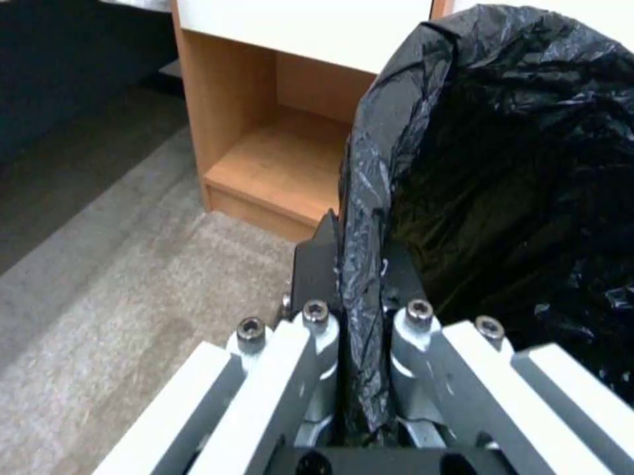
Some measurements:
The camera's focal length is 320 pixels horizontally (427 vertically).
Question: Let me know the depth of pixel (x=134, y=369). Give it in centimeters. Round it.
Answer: 46cm

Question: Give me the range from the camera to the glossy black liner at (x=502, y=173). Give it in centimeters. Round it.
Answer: 18cm

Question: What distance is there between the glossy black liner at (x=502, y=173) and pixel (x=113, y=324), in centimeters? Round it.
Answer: 54cm

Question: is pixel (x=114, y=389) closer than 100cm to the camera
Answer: yes

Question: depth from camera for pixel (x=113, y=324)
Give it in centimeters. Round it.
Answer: 50cm

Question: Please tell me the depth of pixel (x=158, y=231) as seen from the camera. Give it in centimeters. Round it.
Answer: 63cm

